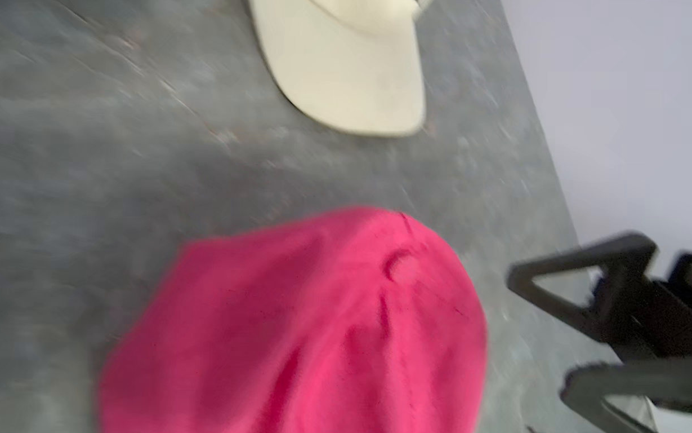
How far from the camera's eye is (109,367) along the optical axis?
159mm

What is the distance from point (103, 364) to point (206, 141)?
12.4cm

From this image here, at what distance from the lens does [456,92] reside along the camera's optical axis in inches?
17.83

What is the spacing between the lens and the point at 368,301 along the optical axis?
15.8 centimetres

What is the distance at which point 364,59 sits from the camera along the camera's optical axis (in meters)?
0.309

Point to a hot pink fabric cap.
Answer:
[306, 378]

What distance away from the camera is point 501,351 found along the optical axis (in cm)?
37.7

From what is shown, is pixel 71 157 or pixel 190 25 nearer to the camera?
pixel 71 157

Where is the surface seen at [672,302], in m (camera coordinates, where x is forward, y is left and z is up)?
(0.198, -0.163, -0.041)

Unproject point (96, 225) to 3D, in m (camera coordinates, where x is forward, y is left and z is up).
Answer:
(0.174, 0.119, -0.004)

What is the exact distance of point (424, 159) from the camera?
0.374 metres

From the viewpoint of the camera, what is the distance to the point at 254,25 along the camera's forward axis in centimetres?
27.3

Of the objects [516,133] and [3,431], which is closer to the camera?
[3,431]

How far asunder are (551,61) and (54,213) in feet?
2.221

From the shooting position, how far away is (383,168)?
32.8 centimetres

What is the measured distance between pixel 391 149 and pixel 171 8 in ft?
0.632

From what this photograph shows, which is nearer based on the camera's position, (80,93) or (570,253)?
(80,93)

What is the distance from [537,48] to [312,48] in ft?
1.635
